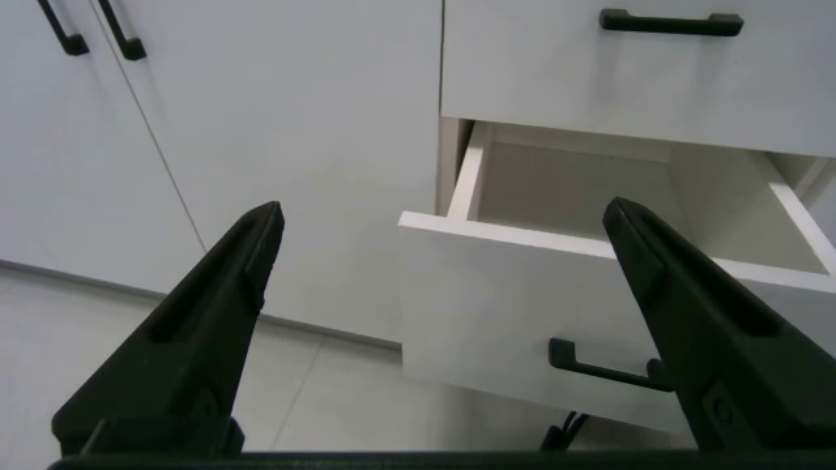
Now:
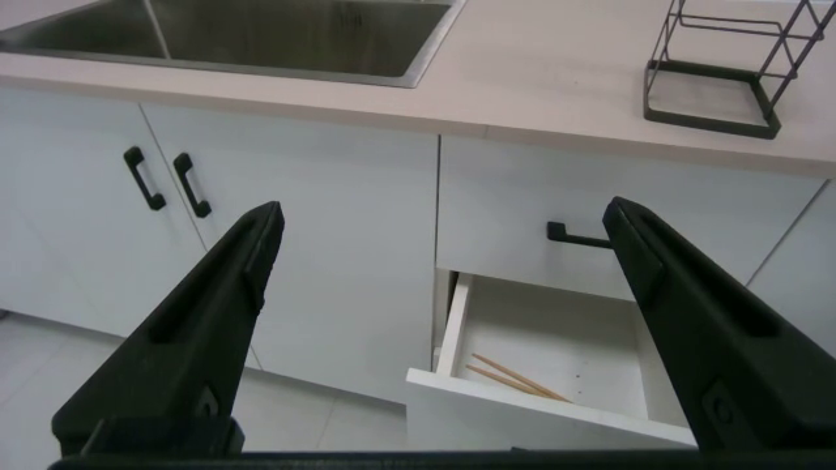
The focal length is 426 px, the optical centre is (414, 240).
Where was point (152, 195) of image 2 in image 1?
[68, 35]
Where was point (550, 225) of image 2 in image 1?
[605, 13]
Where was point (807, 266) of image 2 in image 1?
out of view
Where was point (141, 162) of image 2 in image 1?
out of view
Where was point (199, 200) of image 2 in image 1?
[128, 37]
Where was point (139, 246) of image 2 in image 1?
[67, 129]
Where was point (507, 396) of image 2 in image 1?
[551, 240]
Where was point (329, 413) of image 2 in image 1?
[313, 363]
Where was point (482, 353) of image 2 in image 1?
hidden
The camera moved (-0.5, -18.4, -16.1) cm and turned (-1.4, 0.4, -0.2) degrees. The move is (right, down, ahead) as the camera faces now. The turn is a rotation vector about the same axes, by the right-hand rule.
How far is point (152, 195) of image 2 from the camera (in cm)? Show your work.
Same point in image 1: (68, 35)
Lens distortion: small
With the camera's turn undone = (68, 35) rotated by (1.4, -0.4, 0.2) degrees = (59, 20)
Parallax in y = 20 - 195 = -175 px
Pixels from centre = 20 - 240 = -220 px
Depth = (focal length · move down - pixels from centre · move ahead) / parallax = (426 · (-18.4) - (-220) · (-16.1)) / (-175) = (-7838.4 - 3542) / (-175) = -11380.4 / (-175) = 65.0 cm
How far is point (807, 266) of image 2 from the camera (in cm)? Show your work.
Same point in image 1: out of view, so can't triangulate
Estimated depth ≈ 47.6 cm
